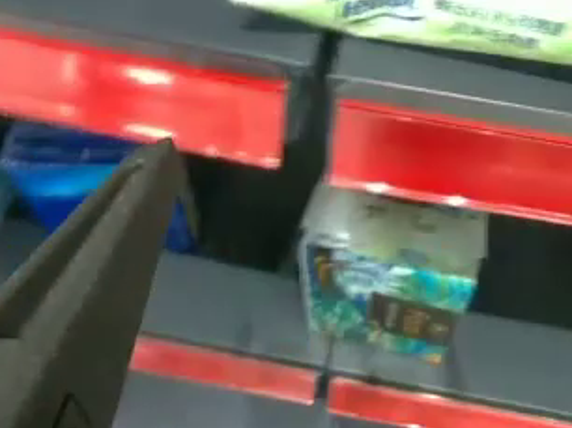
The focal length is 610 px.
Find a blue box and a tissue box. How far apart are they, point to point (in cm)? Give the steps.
Blue box: pixel (60, 161), depth ≈ 56.2 cm
Tissue box: pixel (393, 253), depth ≈ 45.0 cm
Gap across the image ≈ 31.1 cm
Depth gap = 56.2 − 45.0 = 11.2 cm
Straight-line distance = √(gap across the image² + depth gap²) = √(31.1² + 11.2²) = 33.1 cm
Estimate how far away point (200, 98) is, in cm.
26.2
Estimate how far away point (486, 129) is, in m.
0.251
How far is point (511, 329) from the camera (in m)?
0.613
